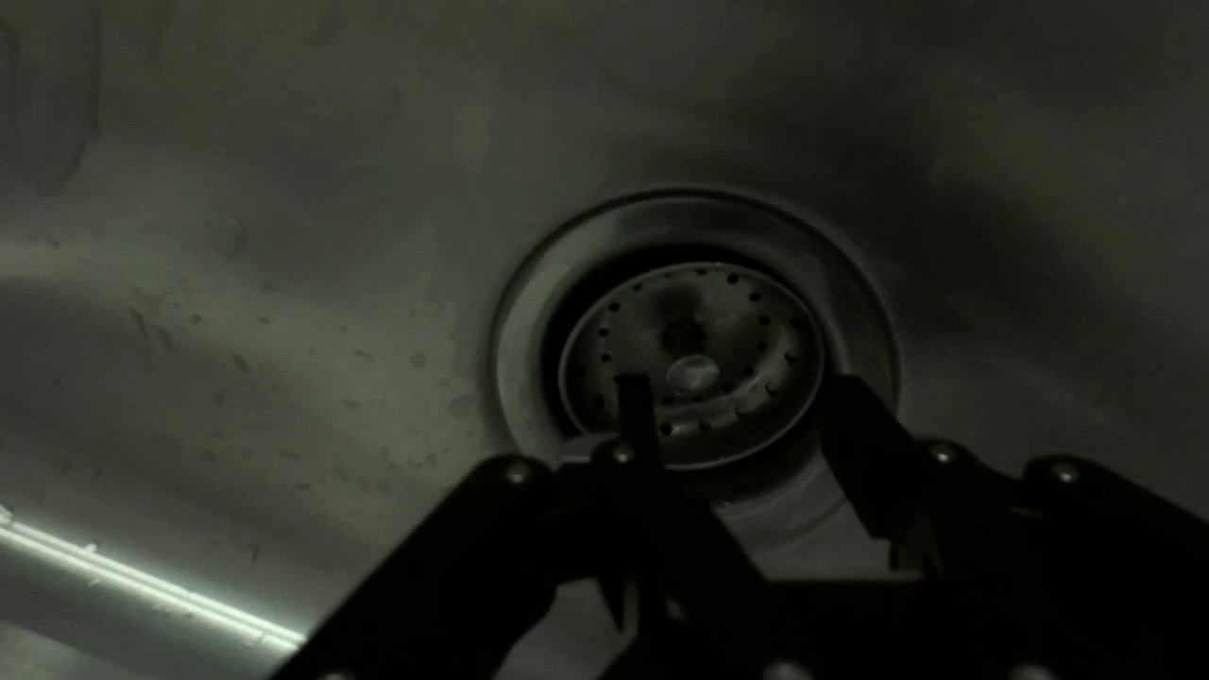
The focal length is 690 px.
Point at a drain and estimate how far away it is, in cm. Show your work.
Pixel: (699, 324)
Edges: (581, 313), (807, 408)
Size in pixels = sqrt((807 - 581)^2 + (408 - 313)^2) = 245 px
Physical size ≈ 7.4 cm
Depth = focal length * physical size / size in pixels = 690 * 7.4 / 245 = 20.8 cm
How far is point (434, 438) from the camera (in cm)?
22.0
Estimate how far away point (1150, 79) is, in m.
0.149
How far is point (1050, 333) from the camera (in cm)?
17.7
